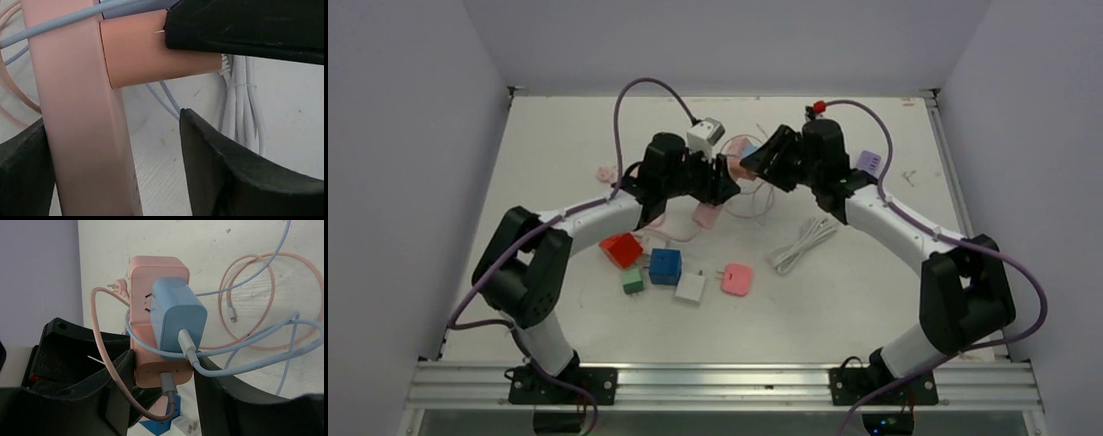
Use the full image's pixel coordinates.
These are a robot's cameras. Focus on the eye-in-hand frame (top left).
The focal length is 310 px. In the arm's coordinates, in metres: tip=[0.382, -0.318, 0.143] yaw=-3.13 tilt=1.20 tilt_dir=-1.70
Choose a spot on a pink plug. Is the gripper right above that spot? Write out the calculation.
Pink plug: pixel (135, 55)
Spot straight below the gripper: (75, 138)
Error right in the picture ≈ -0.009 m, after correcting for the viewing angle (in raw pixels, the point is right of the landing spot)
Error up in the picture ≈ 0.013 m
Picture right, in the arm's axes = (cos(yaw), sin(yaw)) = (cos(-3.13), sin(-3.13)) = (-1.000, -0.012)
Picture up, in the arm's axes = (-sin(yaw), cos(yaw)) = (0.012, -1.000)
Move = error right × picture right + error up × picture up = -0.009 × (-1.000, -0.012) + 0.013 × (0.012, -1.000) = (0.009, -0.013) m
New position = tip + move = (0.382, -0.318) + (0.009, -0.013) = (0.391, -0.331) m
Distance to move = √(0.009² + (-0.013)²) = 0.016 m
Lined up (within 0.02 m)? 0.016 < 0.02, so yes
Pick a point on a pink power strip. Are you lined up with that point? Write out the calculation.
Pink power strip: pixel (58, 11)
Spot straight below the gripper: (75, 138)
Error right in the picture ≈ -0.036 m
Error up in the picture ≈ 0.028 m
Picture right, in the arm's axes = (cos(yaw), sin(yaw)) = (cos(-3.13), sin(-3.13)) = (-1.000, -0.012)
Picture up, in the arm's axes = (-sin(yaw), cos(yaw)) = (0.012, -1.000)
Move = error right × picture right + error up × picture up = -0.036 × (-1.000, -0.012) + 0.028 × (0.012, -1.000) = (0.036, -0.028) m
New position = tip + move = (0.382, -0.318) + (0.036, -0.028) = (0.418, -0.346) m
Distance to move = √(0.036² + (-0.028)²) = 0.046 m
Lined up (within 0.02 m)? 0.046 ≥ 0.02, so no
